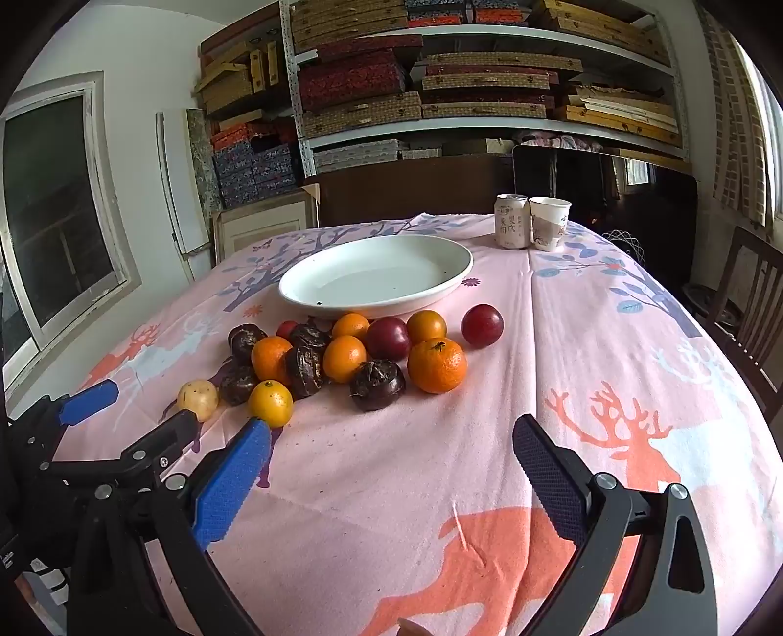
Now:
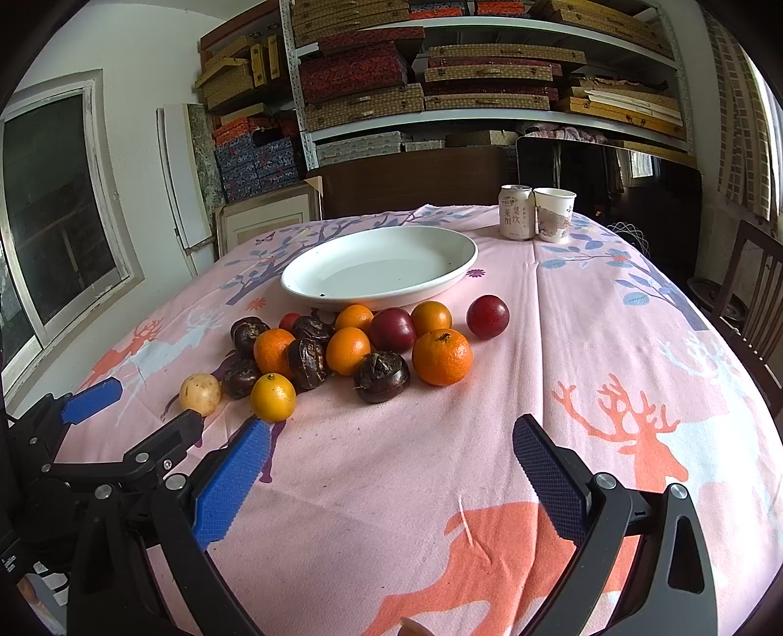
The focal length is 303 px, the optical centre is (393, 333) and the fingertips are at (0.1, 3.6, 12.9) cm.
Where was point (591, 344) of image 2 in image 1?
[585, 351]
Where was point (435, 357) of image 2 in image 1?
[430, 365]
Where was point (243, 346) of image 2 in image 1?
[241, 352]
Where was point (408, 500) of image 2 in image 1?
[403, 504]
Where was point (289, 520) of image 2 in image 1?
[286, 524]
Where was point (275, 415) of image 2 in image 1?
[272, 420]
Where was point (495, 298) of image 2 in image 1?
[489, 307]
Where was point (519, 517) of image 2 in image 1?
[513, 522]
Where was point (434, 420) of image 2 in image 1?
[429, 427]
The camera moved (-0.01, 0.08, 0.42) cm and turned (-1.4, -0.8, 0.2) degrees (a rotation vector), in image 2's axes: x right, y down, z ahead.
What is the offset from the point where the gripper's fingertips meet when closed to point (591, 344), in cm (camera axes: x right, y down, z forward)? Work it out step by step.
In image 1: (585, 351)
Lens distortion: too large to triangulate
Depth by eye ~ 22.7 cm
Right of the camera ~ 17.6 cm
Down from the camera ~ 0.9 cm
From the fingertips = (right, down, depth) - fingertips = (17.6, 0.9, 22.7) - (0.1, 3.6, 12.9) = (17.5, -2.7, 9.8) cm
If I closed now, would that point be between the fingertips? no
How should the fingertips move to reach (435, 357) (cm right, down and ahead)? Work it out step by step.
In image 1: (430, 365)
Lens distortion: small
With the camera's turn undone = (430, 365) rotated by (1.4, 0.8, -0.2) degrees = (434, 357)
Shift in x = 434 - 435 = -1 px, too small to triangulate
Depth by eye ~ 21.2 cm
Right of the camera = (x - centre x) * depth / focal length = (435 - 393) * 21.2 / 303 = 2.9 cm
Down from the camera = (y - centre y) * depth / focal length = (357 - 333) * 21.2 / 303 = 1.7 cm
From the fingertips = (right, down, depth) - fingertips = (2.9, 1.7, 21.2) - (0.1, 3.6, 12.9) = (2.8, -1.9, 8.3) cm
If I closed now, would that point be between the fingertips? no
